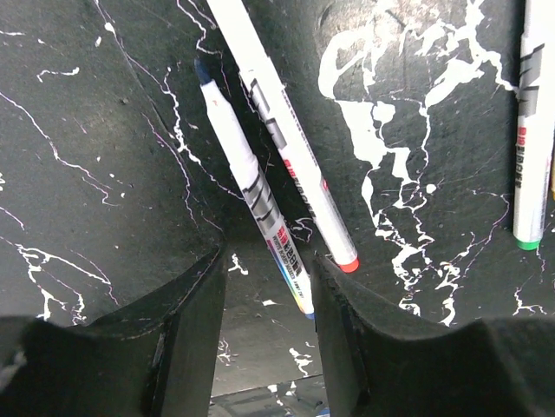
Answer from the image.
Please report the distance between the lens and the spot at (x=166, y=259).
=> Looks like 6.1 in.
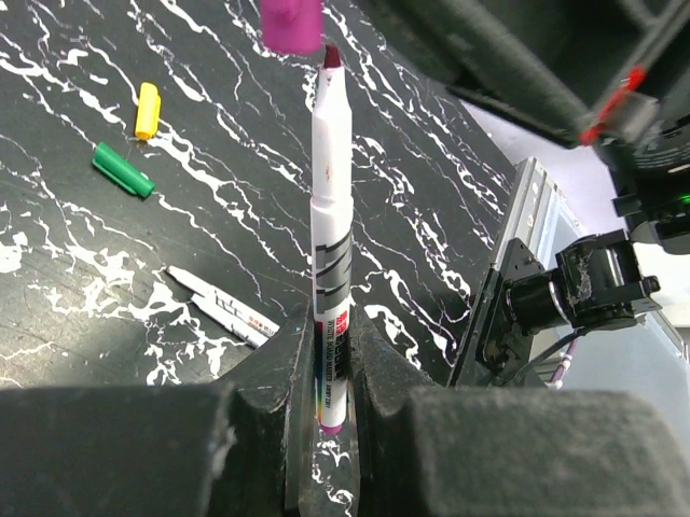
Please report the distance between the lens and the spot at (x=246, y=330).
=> Looks like 11.3 in.
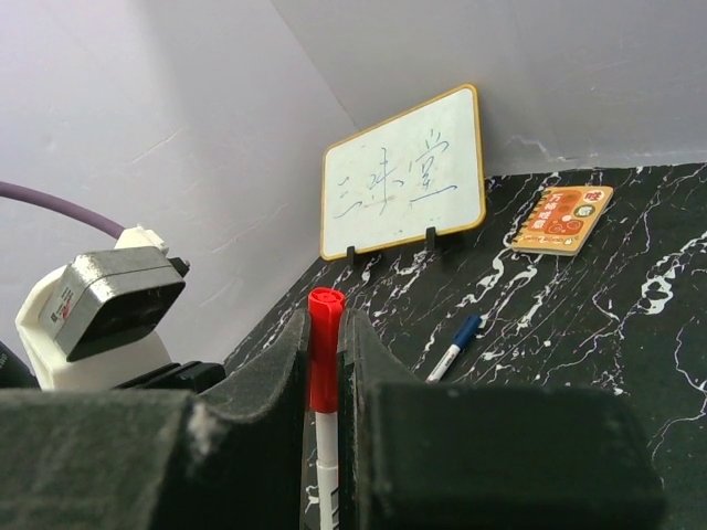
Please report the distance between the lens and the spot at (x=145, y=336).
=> Looks like 7.9 in.
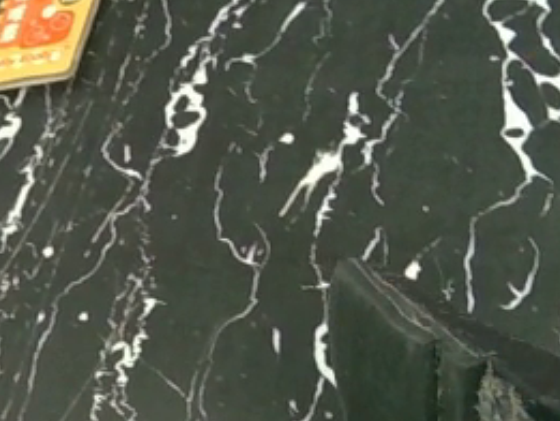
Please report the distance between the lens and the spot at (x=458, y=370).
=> Looks like 4.0 in.
